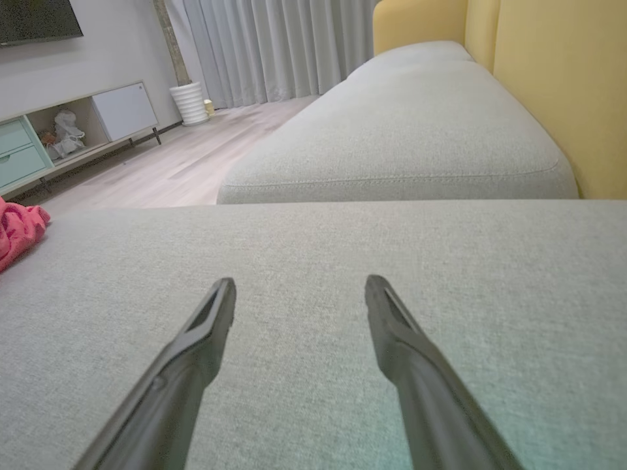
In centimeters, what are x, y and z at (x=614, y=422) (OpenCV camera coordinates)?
(10.8, 6.7, 11.0)

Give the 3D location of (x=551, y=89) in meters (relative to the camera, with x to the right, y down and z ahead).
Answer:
(0.424, -0.260, 0.603)

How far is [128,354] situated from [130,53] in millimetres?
3489

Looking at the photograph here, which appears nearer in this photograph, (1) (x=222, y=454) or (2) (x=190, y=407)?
(2) (x=190, y=407)

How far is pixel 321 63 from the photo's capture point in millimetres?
3428

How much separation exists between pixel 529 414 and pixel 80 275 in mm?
322

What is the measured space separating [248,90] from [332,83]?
985mm

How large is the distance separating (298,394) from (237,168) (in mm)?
512

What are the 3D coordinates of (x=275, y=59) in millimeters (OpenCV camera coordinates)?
(-402, -1857, 3522)

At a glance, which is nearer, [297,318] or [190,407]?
[190,407]

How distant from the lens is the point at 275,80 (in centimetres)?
363.0

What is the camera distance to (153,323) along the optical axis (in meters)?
0.19

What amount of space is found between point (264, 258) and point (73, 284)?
16.6cm

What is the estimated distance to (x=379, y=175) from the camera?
47.6cm

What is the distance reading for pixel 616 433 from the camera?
0.11m

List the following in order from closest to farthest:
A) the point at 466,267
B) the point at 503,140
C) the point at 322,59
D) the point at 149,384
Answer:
1. the point at 149,384
2. the point at 466,267
3. the point at 503,140
4. the point at 322,59

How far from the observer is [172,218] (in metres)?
0.37

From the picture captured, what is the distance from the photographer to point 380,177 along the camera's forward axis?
18.67 inches

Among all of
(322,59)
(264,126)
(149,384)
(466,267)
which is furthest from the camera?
(322,59)

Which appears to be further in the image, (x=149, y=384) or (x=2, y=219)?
(x=2, y=219)

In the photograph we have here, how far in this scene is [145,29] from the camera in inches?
117.80

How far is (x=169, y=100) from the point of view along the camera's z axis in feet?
10.72

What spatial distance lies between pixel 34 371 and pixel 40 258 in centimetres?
19.5
